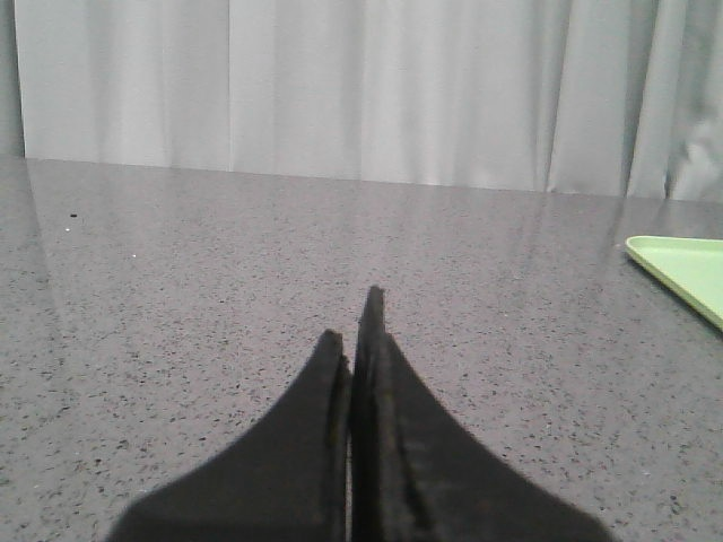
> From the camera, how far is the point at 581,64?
around 0.704 m
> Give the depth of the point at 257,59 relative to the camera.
around 0.720 m
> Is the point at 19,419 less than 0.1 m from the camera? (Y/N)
N
